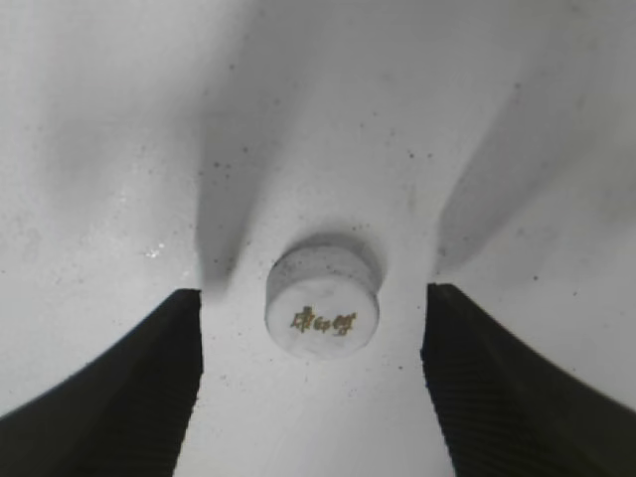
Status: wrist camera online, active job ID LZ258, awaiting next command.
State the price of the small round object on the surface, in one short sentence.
I can't tell its price from the photo.
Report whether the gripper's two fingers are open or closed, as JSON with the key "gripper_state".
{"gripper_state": "open"}
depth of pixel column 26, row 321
Roughly 14.0 centimeters.
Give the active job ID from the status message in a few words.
Job ID LZ258
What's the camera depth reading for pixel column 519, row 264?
Roughly 12.6 centimeters.
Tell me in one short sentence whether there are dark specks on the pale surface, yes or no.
Yes, the pale surface has dark specks on it.
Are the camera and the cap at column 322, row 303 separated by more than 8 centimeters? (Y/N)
Y.
